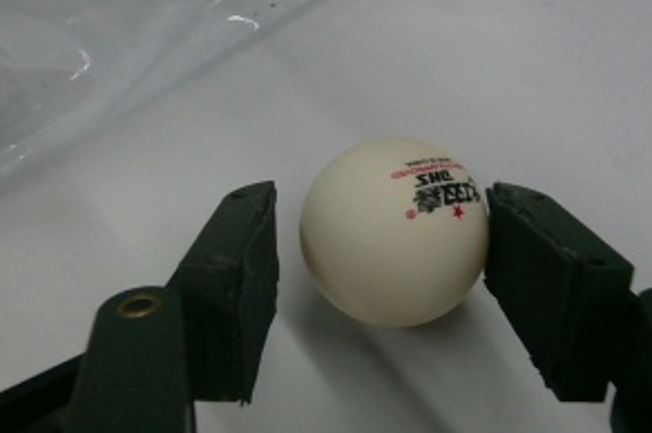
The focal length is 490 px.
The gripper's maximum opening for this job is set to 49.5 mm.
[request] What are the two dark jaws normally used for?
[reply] Gripping and holding objects
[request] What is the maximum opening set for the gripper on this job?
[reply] The maximum opening is set to 49.5 mm.
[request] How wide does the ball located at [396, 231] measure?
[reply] 3.2 cm.
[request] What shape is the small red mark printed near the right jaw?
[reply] The small red mark is shaped like a star.
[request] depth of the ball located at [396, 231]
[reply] 7.6 cm.
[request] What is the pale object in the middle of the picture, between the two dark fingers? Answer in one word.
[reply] Ball
